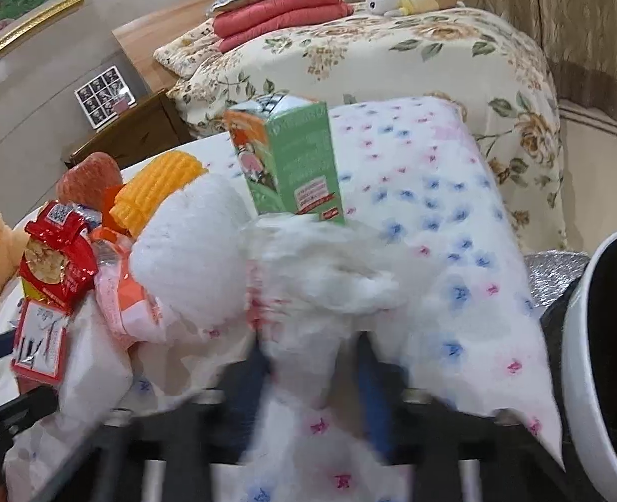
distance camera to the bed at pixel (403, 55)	64.2 cm.
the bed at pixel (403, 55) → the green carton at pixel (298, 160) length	72.3 cm.
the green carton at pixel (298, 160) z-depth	13.6 cm.
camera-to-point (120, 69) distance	116.1 cm.
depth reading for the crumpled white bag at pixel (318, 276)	10.6 cm.
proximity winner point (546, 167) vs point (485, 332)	Point (485, 332).
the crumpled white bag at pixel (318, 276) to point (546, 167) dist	71.8 cm.
